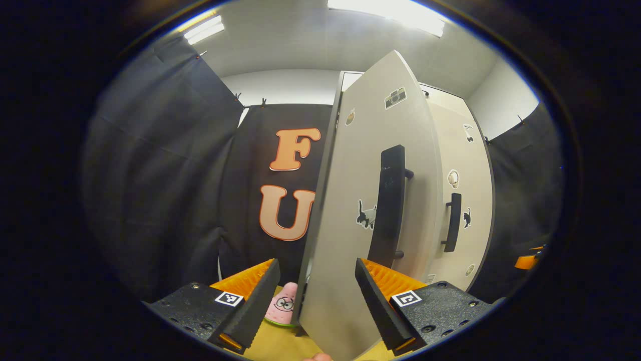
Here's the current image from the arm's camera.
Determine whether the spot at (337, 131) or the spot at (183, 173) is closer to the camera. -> spot at (337, 131)
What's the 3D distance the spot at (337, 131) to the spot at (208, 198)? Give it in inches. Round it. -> 28
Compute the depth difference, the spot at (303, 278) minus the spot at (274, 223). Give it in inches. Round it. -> -20
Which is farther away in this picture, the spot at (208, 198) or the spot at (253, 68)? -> spot at (253, 68)
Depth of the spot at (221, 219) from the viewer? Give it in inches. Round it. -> 29
